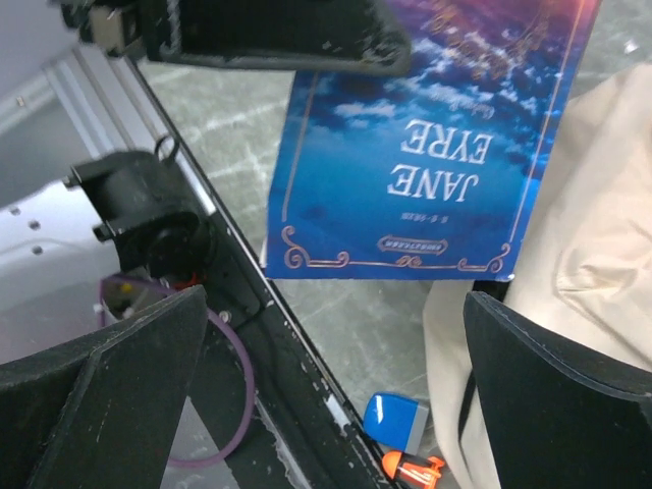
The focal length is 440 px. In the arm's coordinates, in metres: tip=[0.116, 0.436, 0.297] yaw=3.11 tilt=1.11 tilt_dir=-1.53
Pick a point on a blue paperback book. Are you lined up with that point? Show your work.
Blue paperback book: pixel (420, 153)
Spot straight below the gripper: (391, 331)
Gap right in the image ≈ 0.031 m
Gap up in the image ≈ 0.064 m
Image right, in the arm's axes = (cos(yaw), sin(yaw)) = (cos(3.11), sin(3.11)) = (-1.000, 0.032)
Image up, in the arm's axes = (-sin(yaw), cos(yaw)) = (-0.032, -1.000)
Move = gap right × image right + gap up × image up = 0.031 × (-1.000, 0.032) + 0.064 × (-0.032, -1.000) = (-0.033, -0.063) m
Target = tip + move = (0.116, 0.436) + (-0.033, -0.063) = (0.083, 0.373) m
Distance to move = √((-0.033)² + (-0.063)²) = 0.071 m
Lined up (within 0.02 m)? 0.071 ≥ 0.02, so no
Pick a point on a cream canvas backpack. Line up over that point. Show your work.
Cream canvas backpack: pixel (644, 204)
Spot straight below the gripper: (391, 331)
Gap right in the image ≈ 0.200 m
Gap up in the image ≈ 0.089 m
Image right, in the arm's axes = (cos(yaw), sin(yaw)) = (cos(3.11), sin(3.11)) = (-1.000, 0.032)
Image up, in the arm's axes = (-sin(yaw), cos(yaw)) = (-0.032, -1.000)
Move = gap right × image right + gap up × image up = 0.200 × (-1.000, 0.032) + 0.089 × (-0.032, -1.000) = (-0.203, -0.083) m
Target = tip + move = (0.116, 0.436) + (-0.203, -0.083) = (-0.087, 0.353) m
Distance to move = √((-0.203)² + (-0.083)²) = 0.219 m
Lined up to begin with (within 0.02 m)? 0.219 ≥ 0.02, so no
